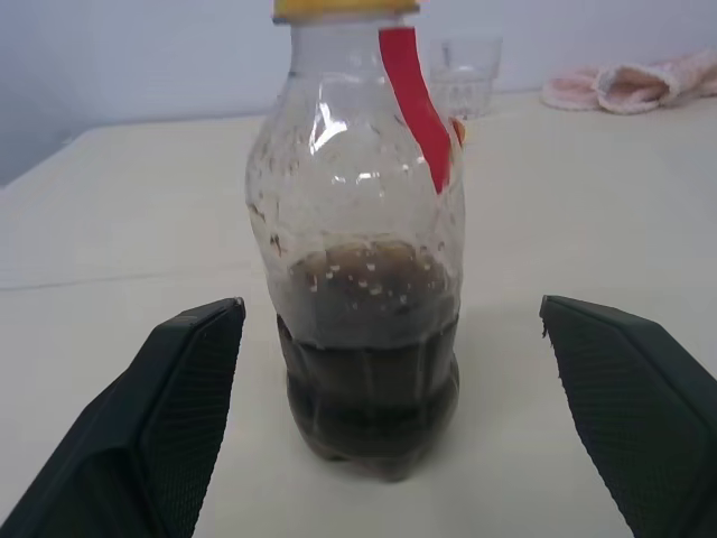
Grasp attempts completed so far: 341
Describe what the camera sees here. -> A clear plastic bottle partly filled with dark liquid stands on a pale tabletop, between two dark gripper fingers. It has a yellow cap and a red strip near its top. Behind it are a clear glass and a pink cloth, with a plain pale wall beyond.
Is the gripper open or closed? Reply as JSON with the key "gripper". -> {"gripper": "open"}
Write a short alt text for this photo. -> Gripper approaching a bottle of dark liquid
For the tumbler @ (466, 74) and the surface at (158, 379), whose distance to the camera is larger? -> The tumbler @ (466, 74)
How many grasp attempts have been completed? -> So far, 341 grasp attempts have been completed.
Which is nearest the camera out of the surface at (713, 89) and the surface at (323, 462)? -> The surface at (323, 462)
